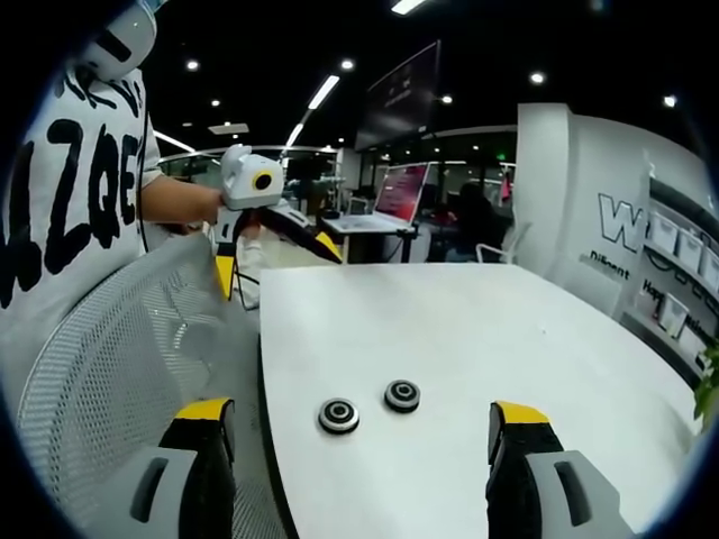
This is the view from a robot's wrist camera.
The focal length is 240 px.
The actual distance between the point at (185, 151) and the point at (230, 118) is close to 1.4 m.
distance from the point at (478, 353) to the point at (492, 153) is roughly 3.3 m
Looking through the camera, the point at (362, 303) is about 0.5 m away.
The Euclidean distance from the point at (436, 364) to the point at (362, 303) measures 0.2 m.
